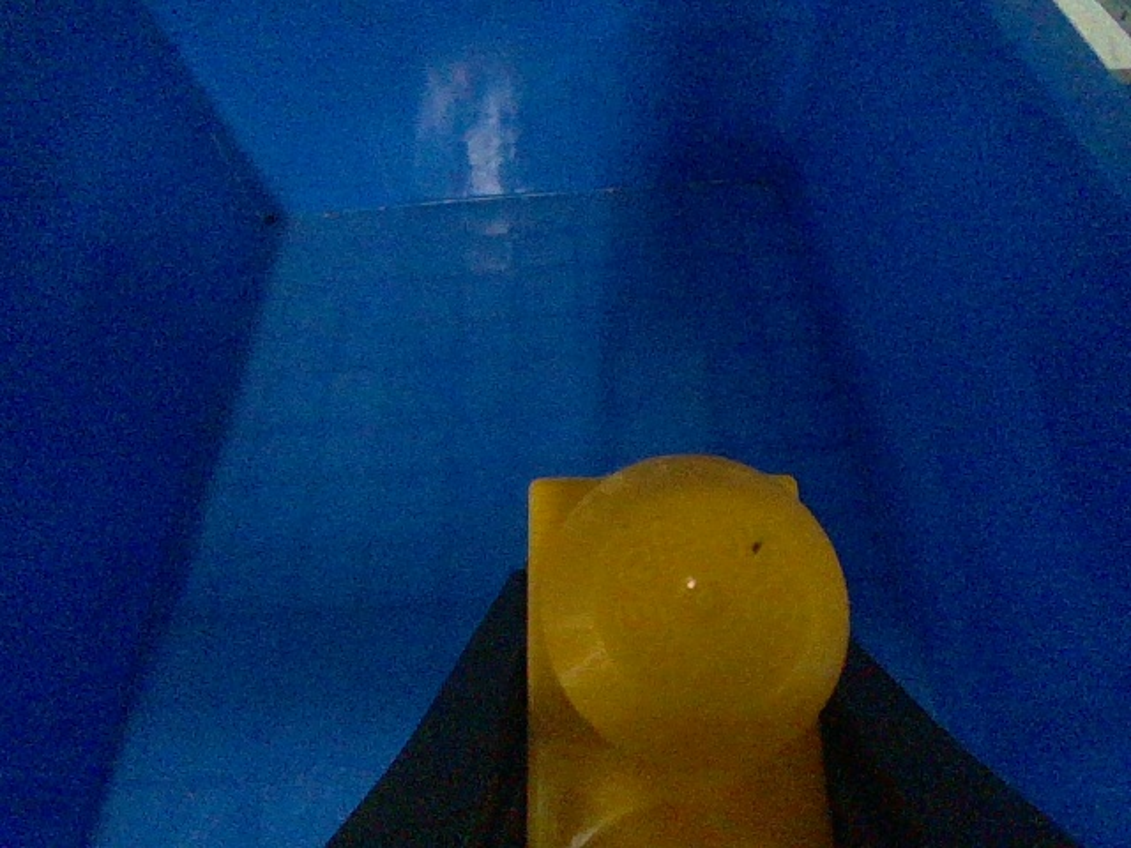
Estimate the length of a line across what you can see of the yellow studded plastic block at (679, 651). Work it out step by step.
Real span ≈ 3.3 cm
Edge pixels: (529, 651), (845, 651)
Apparent span = 845 - 529 = 316 px
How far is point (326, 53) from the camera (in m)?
0.346
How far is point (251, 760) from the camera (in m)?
0.265
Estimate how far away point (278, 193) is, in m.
0.411
